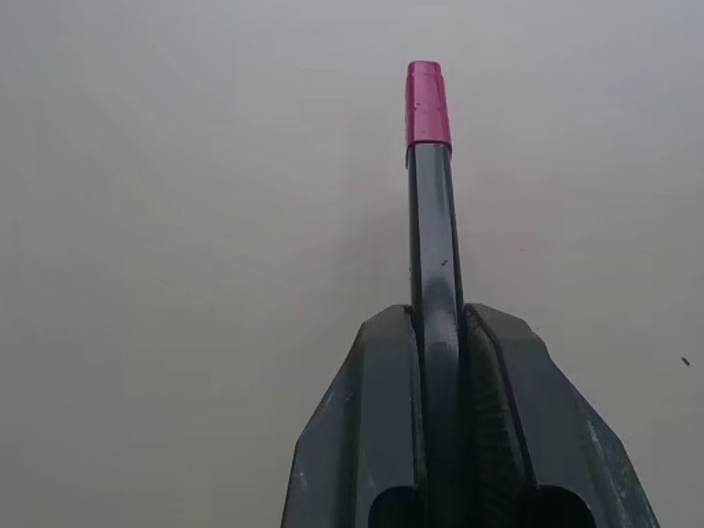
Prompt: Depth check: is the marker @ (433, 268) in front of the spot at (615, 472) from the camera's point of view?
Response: No

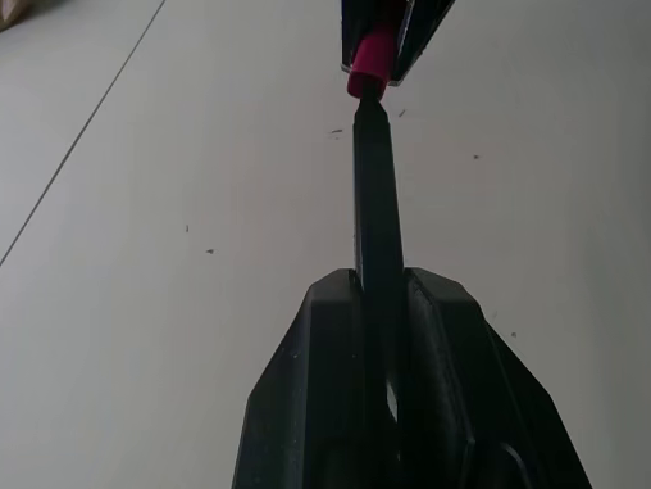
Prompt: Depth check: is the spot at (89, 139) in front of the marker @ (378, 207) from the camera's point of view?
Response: No

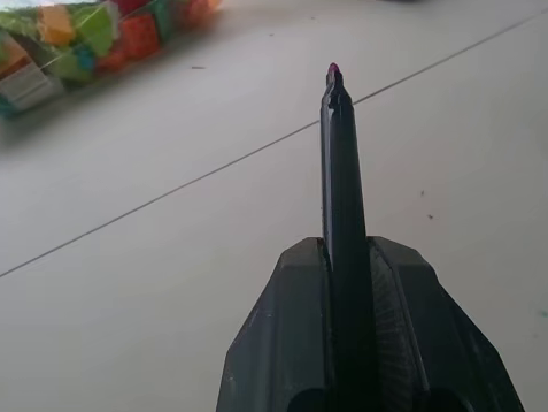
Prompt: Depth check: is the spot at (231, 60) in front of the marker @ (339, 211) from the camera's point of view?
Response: No

